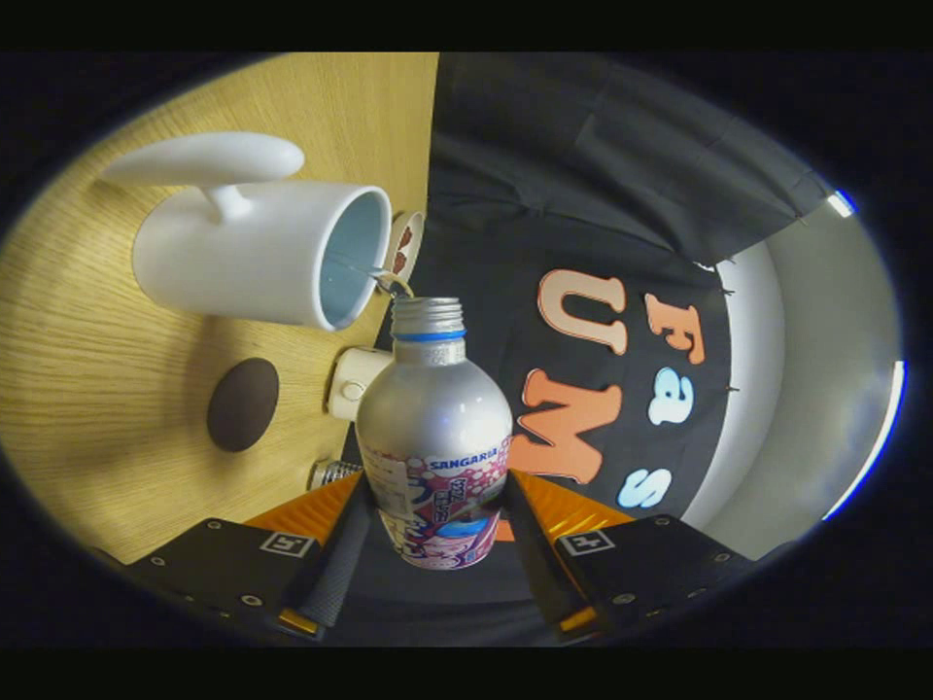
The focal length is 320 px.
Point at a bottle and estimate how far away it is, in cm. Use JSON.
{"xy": [435, 411], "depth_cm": 10.4}
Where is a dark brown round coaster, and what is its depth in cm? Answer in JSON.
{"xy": [228, 406], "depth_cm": 19.3}
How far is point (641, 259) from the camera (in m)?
0.803
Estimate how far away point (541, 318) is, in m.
0.807
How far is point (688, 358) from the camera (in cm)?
76.5
